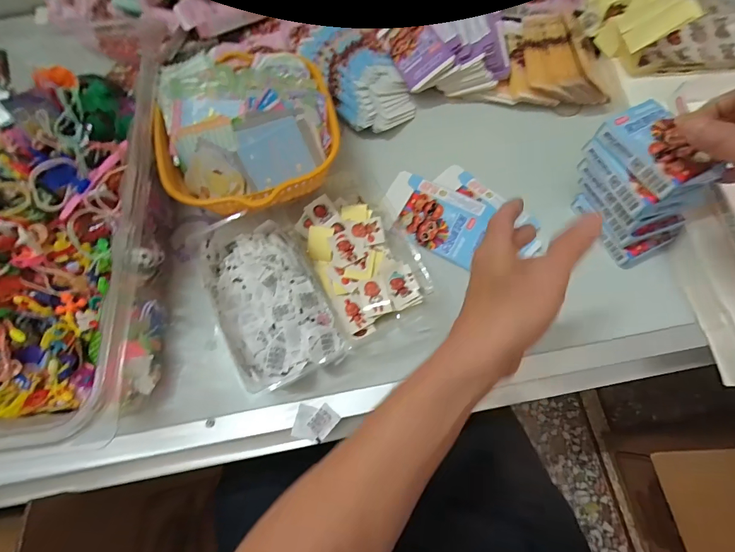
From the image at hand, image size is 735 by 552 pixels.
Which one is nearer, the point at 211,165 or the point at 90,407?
the point at 90,407

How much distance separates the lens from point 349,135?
1.637 feet

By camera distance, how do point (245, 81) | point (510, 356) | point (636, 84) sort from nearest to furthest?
1. point (510, 356)
2. point (245, 81)
3. point (636, 84)

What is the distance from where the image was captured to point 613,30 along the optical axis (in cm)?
50.0

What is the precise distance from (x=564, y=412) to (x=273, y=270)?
37.54 inches

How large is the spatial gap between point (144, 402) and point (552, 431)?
38.87 inches

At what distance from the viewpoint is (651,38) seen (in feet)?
1.496

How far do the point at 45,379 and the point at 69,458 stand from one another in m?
0.083

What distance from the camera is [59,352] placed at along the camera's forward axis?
39.1 centimetres

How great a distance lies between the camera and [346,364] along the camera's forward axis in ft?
1.310

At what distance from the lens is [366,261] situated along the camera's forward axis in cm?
42.2

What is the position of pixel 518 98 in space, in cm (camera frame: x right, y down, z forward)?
(20.3, -23.8, 50.7)

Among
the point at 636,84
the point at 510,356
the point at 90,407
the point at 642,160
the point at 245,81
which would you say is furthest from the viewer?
the point at 636,84

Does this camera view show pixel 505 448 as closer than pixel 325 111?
No

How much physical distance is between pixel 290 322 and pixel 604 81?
0.541 meters

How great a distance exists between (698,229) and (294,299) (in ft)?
1.423

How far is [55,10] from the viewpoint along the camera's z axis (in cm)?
61.1

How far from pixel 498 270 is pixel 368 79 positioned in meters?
0.369

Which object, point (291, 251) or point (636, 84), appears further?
point (636, 84)

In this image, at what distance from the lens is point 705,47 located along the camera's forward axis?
19.68 inches

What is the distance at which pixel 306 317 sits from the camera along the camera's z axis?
0.397m

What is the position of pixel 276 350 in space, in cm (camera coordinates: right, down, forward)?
(-9.3, 7.6, 38.3)

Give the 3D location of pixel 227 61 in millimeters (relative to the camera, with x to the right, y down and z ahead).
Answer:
(-170, -260, 456)
